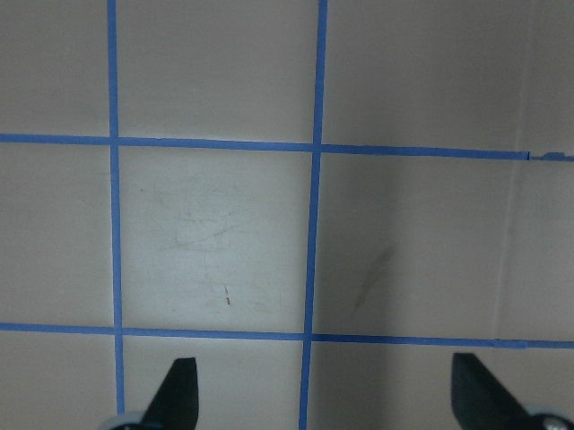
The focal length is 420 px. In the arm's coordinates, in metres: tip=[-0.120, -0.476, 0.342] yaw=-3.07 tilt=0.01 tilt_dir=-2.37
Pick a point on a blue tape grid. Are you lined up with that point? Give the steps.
Blue tape grid: at (314, 225)
Spot straight below the gripper: (298, 232)
Gap right in the image ≈ 0.019 m
Gap up in the image ≈ 0.009 m
Image right, in the arm's axes = (cos(yaw), sin(yaw)) = (cos(-3.07), sin(-3.07)) = (-0.997, -0.072)
Image up, in the arm's axes = (-sin(yaw), cos(yaw)) = (0.072, -0.997)
Move = gap right * image right + gap up * image up = 0.019 * (-0.997, -0.072) + 0.009 * (0.072, -0.997) = (-0.018, -0.010) m
Target = tip + move = (-0.120, -0.476) + (-0.018, -0.010) = (-0.138, -0.486) m
Length of the move = sqrt((-0.018)^2 + (-0.010)^2) = 0.021 m
Lined up (within 0.02 m)? 0.021 >= 0.02, so no
